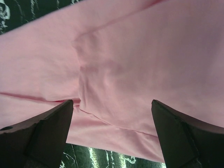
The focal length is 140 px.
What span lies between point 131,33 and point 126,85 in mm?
65

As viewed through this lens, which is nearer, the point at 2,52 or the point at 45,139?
the point at 45,139

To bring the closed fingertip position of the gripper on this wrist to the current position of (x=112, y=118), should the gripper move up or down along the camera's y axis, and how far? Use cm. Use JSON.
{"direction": "down", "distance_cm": 3.2}

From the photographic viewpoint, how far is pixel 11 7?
0.203 meters

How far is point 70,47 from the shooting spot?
19.2 cm

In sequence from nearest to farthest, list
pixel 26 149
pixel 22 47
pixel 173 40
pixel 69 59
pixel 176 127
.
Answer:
pixel 26 149, pixel 176 127, pixel 173 40, pixel 69 59, pixel 22 47

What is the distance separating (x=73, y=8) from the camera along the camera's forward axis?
173mm

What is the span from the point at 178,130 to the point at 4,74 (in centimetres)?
30.4

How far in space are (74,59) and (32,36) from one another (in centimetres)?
7.8

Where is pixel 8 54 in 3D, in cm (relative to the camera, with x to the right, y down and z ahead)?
(-18.2, -5.3, 23.5)

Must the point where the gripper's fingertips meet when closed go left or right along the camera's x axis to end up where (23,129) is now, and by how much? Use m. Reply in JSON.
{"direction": "left", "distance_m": 0.046}

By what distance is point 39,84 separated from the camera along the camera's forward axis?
23.6 centimetres

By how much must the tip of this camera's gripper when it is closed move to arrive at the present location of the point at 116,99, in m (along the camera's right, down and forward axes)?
(0.006, 0.001, 0.048)

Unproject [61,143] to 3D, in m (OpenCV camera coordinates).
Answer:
(-0.044, 0.050, 0.117)

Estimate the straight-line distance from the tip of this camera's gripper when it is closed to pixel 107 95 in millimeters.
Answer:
50

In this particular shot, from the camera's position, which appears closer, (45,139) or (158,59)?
(45,139)

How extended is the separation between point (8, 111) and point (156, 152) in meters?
0.311

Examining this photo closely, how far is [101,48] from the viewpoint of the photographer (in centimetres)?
17.8

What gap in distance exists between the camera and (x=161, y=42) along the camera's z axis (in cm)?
15.1

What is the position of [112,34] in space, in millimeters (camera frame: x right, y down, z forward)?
(-1, -62, 166)

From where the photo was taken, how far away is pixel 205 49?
13.9 centimetres

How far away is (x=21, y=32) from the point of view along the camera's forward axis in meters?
0.212

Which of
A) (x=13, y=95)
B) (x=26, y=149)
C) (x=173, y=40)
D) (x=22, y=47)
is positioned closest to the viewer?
(x=26, y=149)

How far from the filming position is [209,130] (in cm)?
6.8

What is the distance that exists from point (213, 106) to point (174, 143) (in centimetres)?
10.0

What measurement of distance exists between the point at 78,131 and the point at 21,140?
0.192 m
